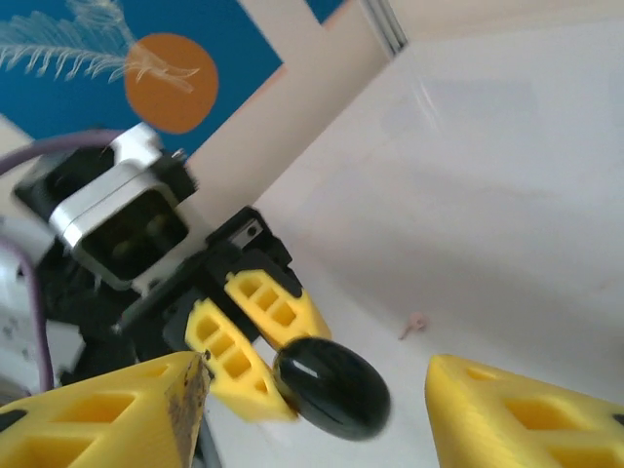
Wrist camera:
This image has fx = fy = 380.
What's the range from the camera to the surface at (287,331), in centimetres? 16.6 centimetres
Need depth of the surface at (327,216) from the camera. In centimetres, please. 56.6 centimetres
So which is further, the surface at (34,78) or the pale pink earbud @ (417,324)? the surface at (34,78)
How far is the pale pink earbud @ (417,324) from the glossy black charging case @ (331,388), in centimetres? 24.8 centimetres
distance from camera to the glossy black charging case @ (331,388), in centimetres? 13.0 centimetres
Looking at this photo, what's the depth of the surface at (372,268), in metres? 0.444 metres
